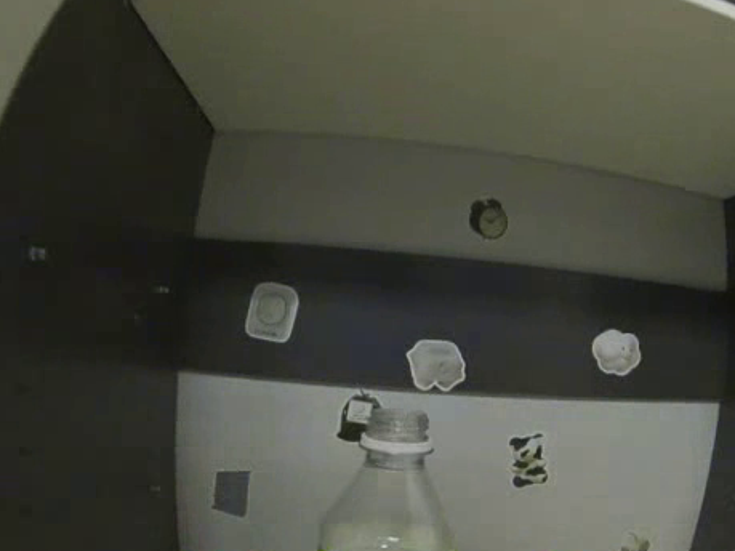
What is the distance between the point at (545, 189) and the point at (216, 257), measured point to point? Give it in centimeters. Around 27.5cm
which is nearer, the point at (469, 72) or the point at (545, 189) The point at (469, 72)
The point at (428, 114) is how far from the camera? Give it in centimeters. Around 36.3cm
